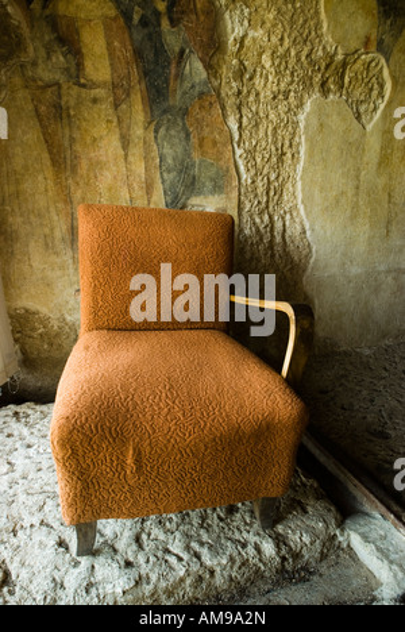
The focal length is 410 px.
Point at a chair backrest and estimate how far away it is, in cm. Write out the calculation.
Position in the image: (145, 254)
Opposite edges: (80, 278), (232, 235)
Size in the image = √((232 - 80)² + (278 - 235)²) = 158 px
Actual size ≈ 49.0 cm
Depth = focal length × actual size / size in the image = 410 × 49.0 / 158 = 127.2 cm
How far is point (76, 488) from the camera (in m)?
0.845
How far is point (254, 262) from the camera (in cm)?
177.3
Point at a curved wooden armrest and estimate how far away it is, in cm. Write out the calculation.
Position in the image: (294, 335)
Opposite edges: (274, 301), (300, 380)
Size in the image = √((300 - 274)² + (380 - 301)²) = 83 px
Actual size ≈ 20.5 cm
Depth = focal length × actual size / size in the image = 410 × 20.5 / 83 = 101.3 cm
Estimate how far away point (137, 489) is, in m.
0.869
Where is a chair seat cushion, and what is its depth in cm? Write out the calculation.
Position in the image: (170, 424)
Opposite edges: (51, 430), (305, 419)
Size in the image = √((305 - 51)² + (430 - 419)²) = 254 px
Actual size ≈ 54.6 cm
Depth = focal length × actual size / size in the image = 410 × 54.6 / 254 = 88.1 cm
